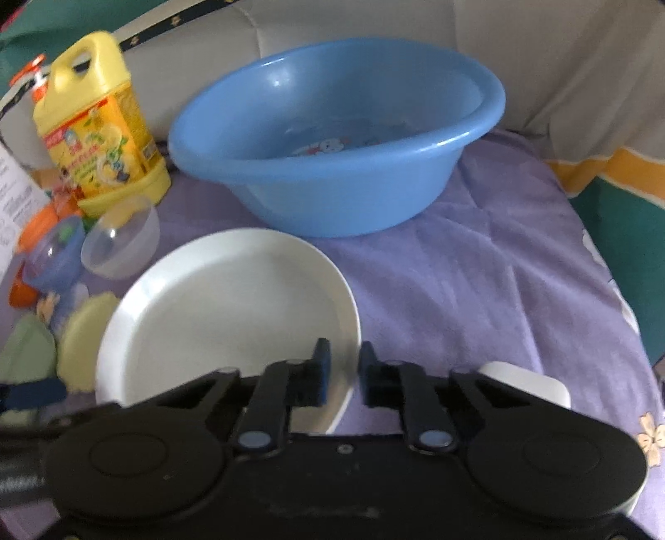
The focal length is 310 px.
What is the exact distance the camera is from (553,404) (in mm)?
59

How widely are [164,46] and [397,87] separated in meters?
0.324

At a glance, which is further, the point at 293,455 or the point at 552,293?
the point at 552,293

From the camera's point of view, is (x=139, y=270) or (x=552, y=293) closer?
(x=552, y=293)

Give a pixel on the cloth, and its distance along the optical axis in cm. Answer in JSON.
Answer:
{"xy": [478, 266], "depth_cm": 20.4}

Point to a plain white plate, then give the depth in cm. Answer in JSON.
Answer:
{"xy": [216, 308], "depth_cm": 19.9}

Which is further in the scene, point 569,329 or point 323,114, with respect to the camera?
point 323,114

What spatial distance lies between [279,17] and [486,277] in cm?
36.3

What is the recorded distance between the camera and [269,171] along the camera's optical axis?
5.65 inches

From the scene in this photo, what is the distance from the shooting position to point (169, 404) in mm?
69

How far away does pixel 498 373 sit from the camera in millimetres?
141

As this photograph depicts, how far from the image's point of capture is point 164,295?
213 millimetres

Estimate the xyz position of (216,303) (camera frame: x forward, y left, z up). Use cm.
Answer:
(20.2, 8.8, -1.9)

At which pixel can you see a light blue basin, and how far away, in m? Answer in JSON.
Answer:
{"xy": [333, 137], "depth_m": 0.328}

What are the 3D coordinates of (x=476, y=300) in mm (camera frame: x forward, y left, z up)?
(187, -86, -16)

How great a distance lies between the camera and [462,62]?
22.2 cm

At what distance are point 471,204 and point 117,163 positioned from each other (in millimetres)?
365

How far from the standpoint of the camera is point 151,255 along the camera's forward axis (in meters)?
0.245

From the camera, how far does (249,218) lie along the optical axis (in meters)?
0.264

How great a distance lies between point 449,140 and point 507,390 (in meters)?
0.123
